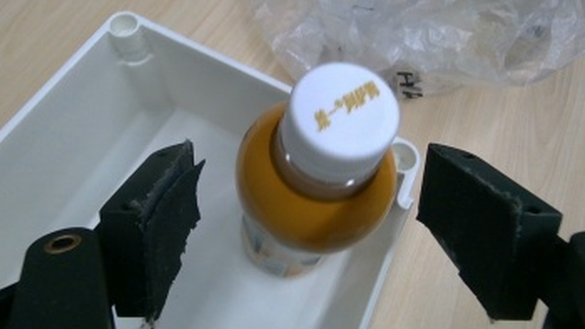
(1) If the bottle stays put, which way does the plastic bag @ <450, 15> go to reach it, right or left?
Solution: left
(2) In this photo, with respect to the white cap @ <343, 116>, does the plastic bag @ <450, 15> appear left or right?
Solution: right
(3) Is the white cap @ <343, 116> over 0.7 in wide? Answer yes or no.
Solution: yes
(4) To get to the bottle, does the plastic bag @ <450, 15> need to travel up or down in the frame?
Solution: down
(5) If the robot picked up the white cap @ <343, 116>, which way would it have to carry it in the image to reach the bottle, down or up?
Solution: down
